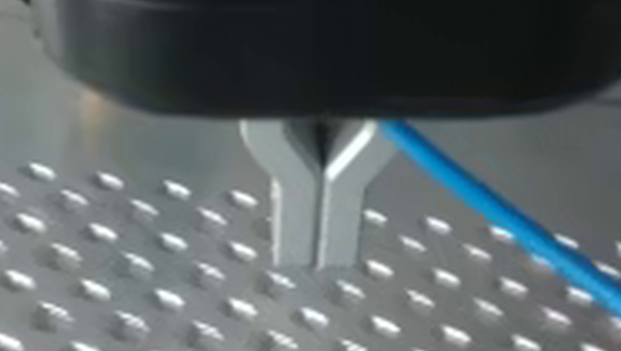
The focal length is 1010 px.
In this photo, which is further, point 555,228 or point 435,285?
point 555,228

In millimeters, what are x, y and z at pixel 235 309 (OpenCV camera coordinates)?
(-21, 37, 277)

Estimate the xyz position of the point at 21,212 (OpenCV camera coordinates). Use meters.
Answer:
(-0.081, 0.010, 0.281)

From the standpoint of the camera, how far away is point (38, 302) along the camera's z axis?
10.32 inches

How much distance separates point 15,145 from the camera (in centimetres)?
29.7

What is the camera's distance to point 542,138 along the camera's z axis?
0.348 meters

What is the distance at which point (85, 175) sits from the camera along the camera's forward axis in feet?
0.968

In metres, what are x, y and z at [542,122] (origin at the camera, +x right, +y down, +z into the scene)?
(0.079, -0.018, 0.355)

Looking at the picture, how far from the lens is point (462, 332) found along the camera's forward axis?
286 mm

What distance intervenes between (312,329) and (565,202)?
10.1cm

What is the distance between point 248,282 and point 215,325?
0.058 feet

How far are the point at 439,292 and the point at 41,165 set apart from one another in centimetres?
12.1

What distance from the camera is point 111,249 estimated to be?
0.279 meters

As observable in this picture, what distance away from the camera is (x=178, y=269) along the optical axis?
0.916 feet

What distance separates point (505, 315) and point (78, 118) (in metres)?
0.141

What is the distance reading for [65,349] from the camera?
0.255 metres

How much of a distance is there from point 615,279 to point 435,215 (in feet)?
0.185

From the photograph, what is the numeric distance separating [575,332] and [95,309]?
13.6cm

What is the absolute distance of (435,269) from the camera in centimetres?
29.9
